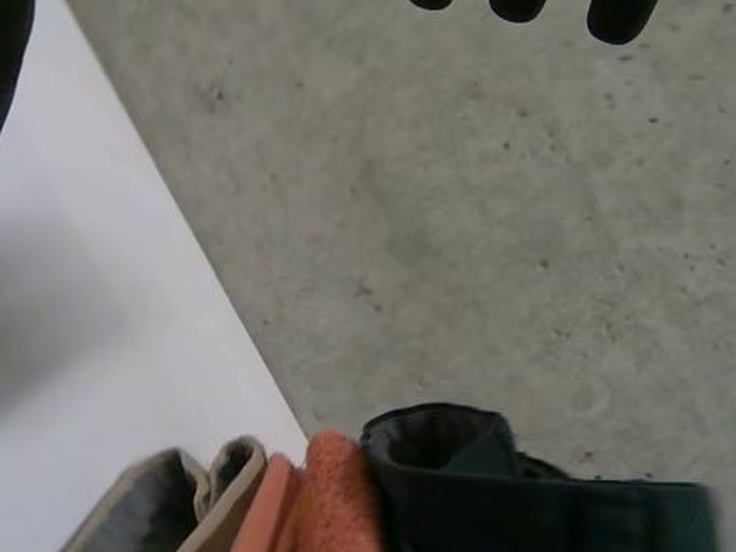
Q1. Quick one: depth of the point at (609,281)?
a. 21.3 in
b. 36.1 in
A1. a. 21.3 in

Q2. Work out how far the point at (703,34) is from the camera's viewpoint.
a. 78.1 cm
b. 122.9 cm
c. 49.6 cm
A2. c. 49.6 cm

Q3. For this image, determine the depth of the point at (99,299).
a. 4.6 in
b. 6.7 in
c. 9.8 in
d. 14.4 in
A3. d. 14.4 in

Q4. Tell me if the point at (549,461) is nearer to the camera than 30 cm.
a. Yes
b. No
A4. b. No

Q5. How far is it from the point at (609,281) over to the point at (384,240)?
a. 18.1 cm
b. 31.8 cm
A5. a. 18.1 cm

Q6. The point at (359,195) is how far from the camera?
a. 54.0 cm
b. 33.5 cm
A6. a. 54.0 cm

